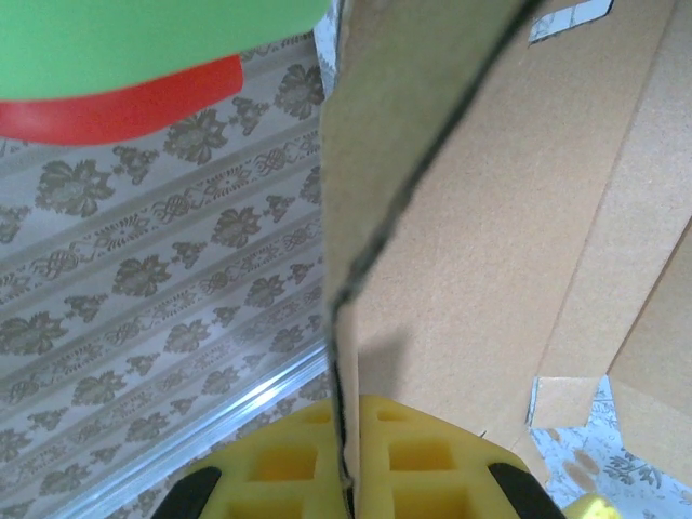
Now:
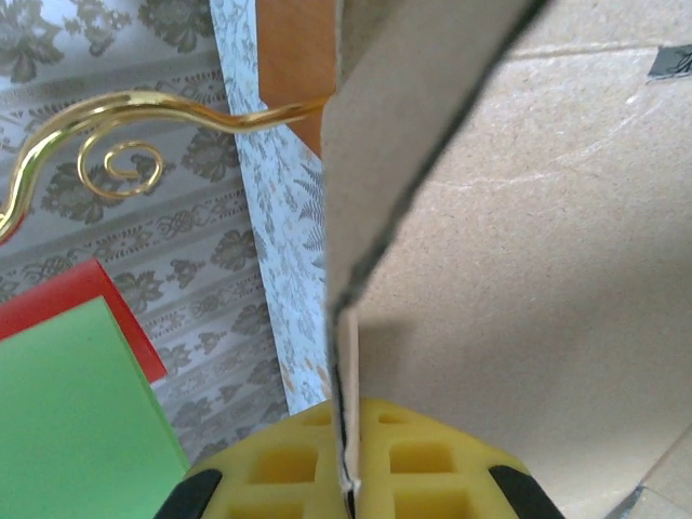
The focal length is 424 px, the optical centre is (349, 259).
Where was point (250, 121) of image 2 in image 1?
out of view
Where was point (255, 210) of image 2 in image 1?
[321, 27]
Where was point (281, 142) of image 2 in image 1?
out of view
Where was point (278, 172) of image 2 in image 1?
out of view
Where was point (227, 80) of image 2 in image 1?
out of view
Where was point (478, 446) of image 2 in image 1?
on the gripper
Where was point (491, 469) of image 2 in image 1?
on the gripper
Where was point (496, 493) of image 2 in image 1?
on the gripper
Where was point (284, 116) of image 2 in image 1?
out of view
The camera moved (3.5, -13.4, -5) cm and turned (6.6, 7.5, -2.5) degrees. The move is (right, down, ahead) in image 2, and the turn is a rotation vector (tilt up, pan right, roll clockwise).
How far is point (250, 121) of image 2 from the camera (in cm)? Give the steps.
Same point in image 1: out of view, so can't triangulate
Depth by eye ≈ 20.9 cm
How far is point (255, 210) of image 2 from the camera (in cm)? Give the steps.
Same point in image 1: (321, 27)
Lens distortion: small
Corrected for the turn = (321, 27) rotated by (-6.6, -7.5, 2.5) degrees = (276, 82)
Disparity in y = 82 − 210 = -128 px
Pixels from centre = 82 − 259 = -177 px
Depth = (focal length × move down − pixels from centre × move ahead) / disparity = (424 × (-13.4) − (-177) × (-5)) / (-128) = (-5681.6 − 885) / (-128) = -6566.6 / (-128) = 51.3 cm
